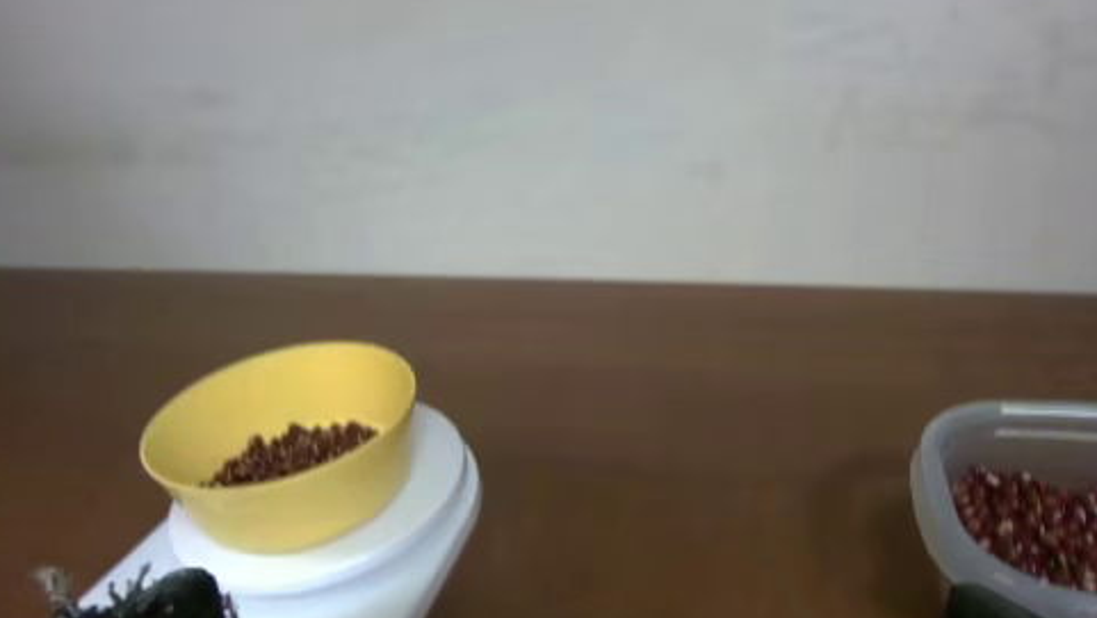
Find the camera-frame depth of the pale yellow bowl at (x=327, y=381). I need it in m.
around 0.388 m
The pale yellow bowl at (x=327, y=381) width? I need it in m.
around 0.110 m
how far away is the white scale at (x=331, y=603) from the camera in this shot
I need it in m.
around 0.309 m
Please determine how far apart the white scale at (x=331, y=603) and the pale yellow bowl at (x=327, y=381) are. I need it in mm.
around 122 mm
